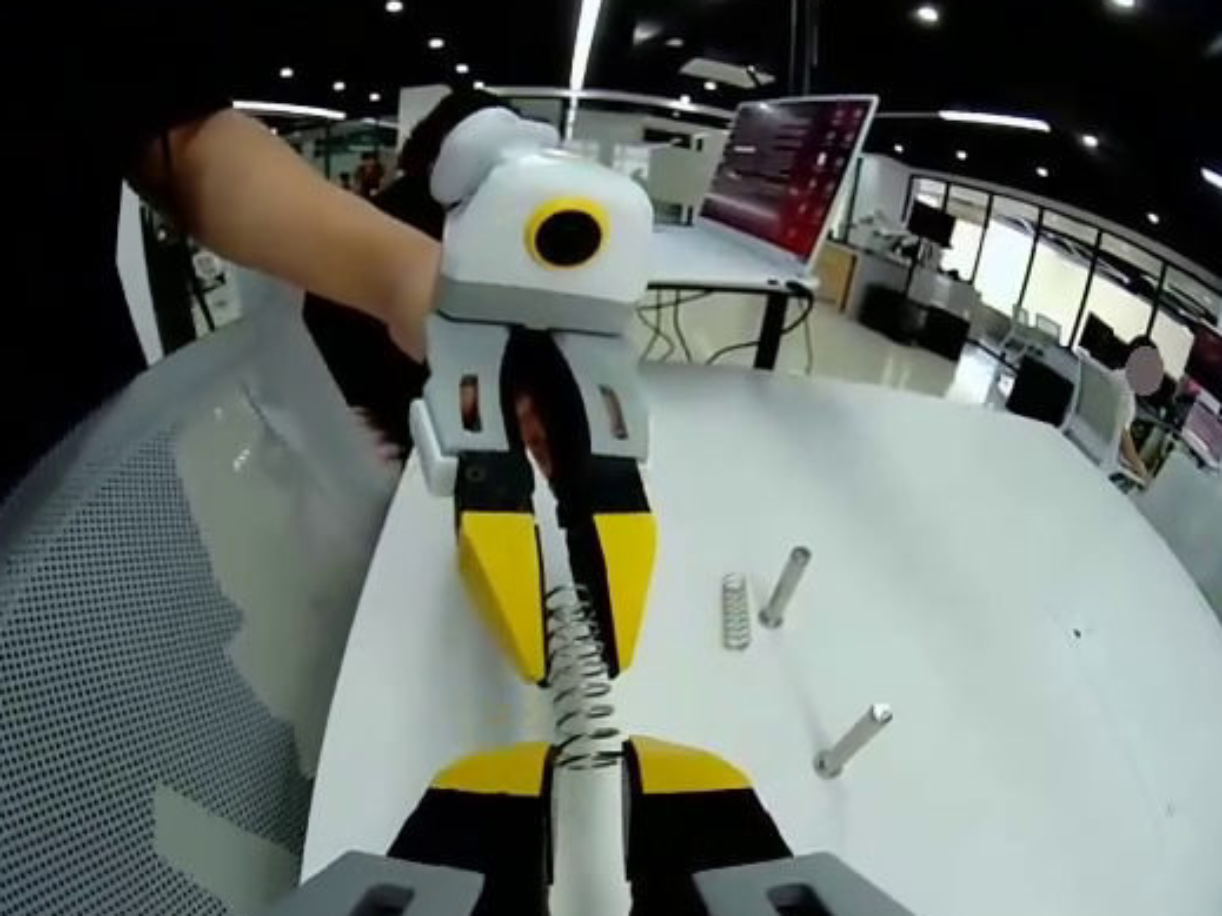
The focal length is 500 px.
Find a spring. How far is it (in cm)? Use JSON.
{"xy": [587, 745], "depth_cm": 11.5}
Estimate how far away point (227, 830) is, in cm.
16.1
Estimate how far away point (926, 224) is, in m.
3.12
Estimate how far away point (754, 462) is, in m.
0.44
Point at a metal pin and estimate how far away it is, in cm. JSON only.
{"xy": [827, 764], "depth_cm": 20.8}
